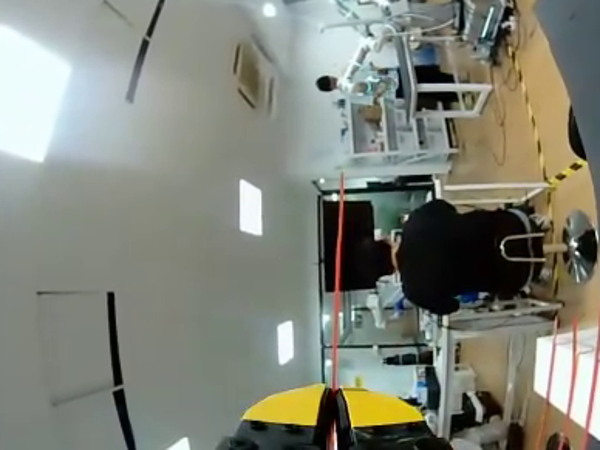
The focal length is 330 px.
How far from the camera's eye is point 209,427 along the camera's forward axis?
2.518 metres

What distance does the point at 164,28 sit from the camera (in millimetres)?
2211

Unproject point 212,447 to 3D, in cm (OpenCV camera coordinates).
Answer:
(-88.9, 206.6, 248.1)

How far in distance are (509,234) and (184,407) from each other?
2.586 metres

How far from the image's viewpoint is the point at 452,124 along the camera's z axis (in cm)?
411.8

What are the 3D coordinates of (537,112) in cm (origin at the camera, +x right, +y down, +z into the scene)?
(147.0, -75.4, 157.3)

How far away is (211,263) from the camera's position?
9.700 ft

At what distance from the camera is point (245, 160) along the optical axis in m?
3.783

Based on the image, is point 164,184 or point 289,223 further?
point 289,223

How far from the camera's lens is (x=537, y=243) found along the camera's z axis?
1.146 metres

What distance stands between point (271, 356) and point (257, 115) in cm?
321.2

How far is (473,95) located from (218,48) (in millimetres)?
2756

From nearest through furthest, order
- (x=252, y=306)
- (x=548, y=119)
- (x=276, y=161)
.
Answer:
(x=548, y=119) < (x=252, y=306) < (x=276, y=161)

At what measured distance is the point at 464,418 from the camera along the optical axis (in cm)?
249.8

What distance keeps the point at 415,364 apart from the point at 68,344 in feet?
15.489

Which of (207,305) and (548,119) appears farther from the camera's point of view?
(207,305)

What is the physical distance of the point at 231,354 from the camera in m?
3.116
